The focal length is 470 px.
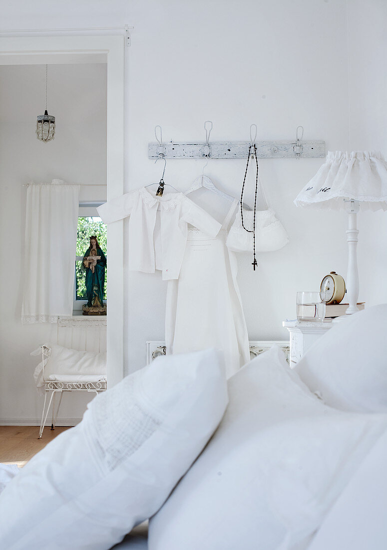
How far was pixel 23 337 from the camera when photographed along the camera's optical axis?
412 centimetres

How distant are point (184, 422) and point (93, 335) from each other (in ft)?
11.8

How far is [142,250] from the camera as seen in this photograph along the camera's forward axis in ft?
8.19

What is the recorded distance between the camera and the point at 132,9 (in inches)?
103

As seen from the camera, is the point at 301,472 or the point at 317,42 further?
the point at 317,42

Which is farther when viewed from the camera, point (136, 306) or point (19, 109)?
point (19, 109)

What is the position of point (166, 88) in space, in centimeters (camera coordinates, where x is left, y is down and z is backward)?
(15, -103, -261)

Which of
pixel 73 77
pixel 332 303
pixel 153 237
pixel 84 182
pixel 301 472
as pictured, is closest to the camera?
pixel 301 472

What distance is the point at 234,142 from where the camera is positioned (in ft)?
8.45

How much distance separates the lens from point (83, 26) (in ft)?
8.61

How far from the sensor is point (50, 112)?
13.4 feet

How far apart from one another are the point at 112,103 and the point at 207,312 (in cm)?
126

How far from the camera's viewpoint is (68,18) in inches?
104

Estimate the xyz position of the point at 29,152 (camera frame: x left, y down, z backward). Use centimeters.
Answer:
(145, -108, -420)

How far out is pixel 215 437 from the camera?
0.68 metres

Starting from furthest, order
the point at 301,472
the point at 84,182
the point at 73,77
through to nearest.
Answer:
the point at 84,182 → the point at 73,77 → the point at 301,472

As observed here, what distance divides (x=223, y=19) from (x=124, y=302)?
1652 millimetres

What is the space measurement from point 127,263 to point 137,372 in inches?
72.8

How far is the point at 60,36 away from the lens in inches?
104

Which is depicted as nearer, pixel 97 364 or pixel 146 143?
pixel 146 143

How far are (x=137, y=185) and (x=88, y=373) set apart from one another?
1764 millimetres

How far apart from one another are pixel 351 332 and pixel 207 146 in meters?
1.89

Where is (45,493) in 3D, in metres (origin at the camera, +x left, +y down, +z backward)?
(0.20, 0.30, -0.64)
